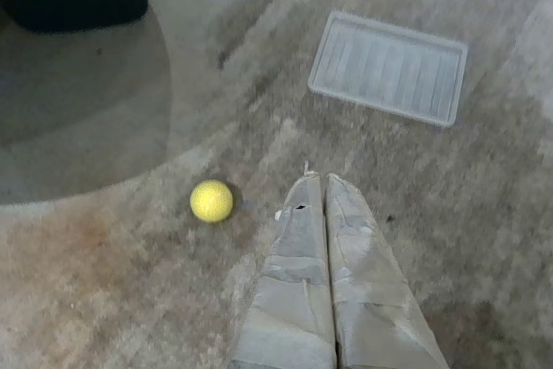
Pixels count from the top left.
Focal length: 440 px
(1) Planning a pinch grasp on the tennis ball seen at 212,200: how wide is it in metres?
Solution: 0.066 metres.
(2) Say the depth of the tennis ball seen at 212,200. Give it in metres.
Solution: 0.675 metres.
